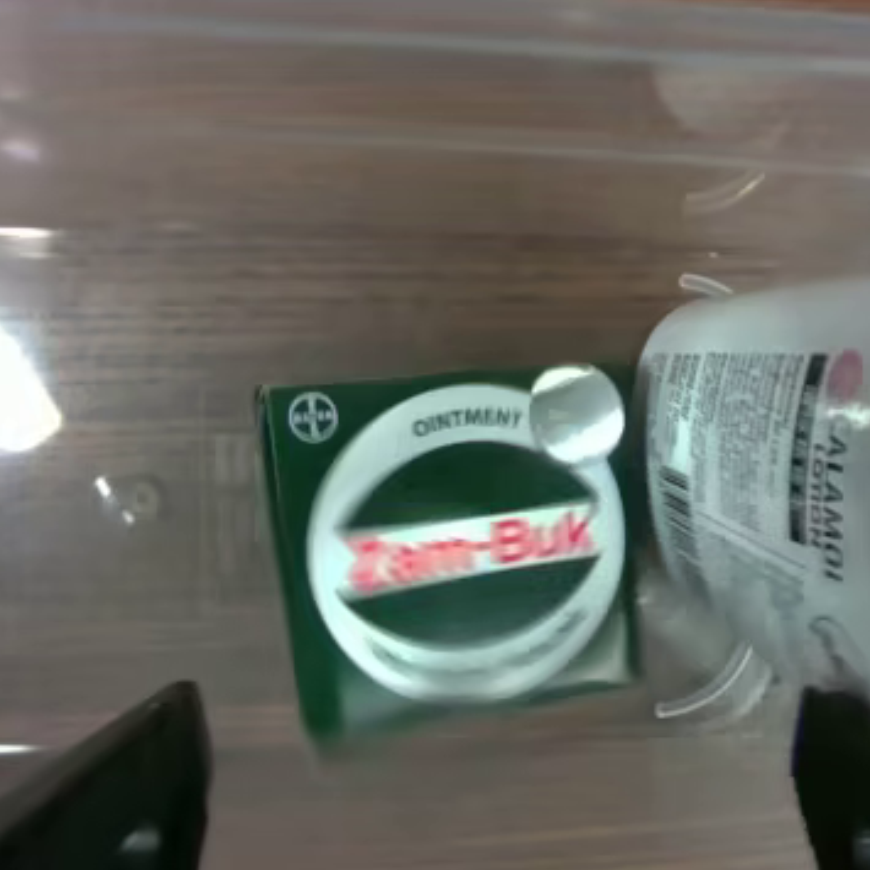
What advance is still needed to bring the fingertips level with the green Zam-Buk pack? Use a full sentence.
The approach depth from the fingertips to the green Zam-Buk pack is about 54 millimeters.
aim check on the green Zam-Buk pack, tolerance 30 millimeters
Yes.
I need the approach-axis distance from the fingertips to the container at (231, 192). Use a full sentence.
Measured along the approach axis, the fingertips are short of the container at (231, 192) by 98 millimeters.
Is the gripper pointing at the container at (231, 192) tightly enough, meaning within 44 millimeters?
No.
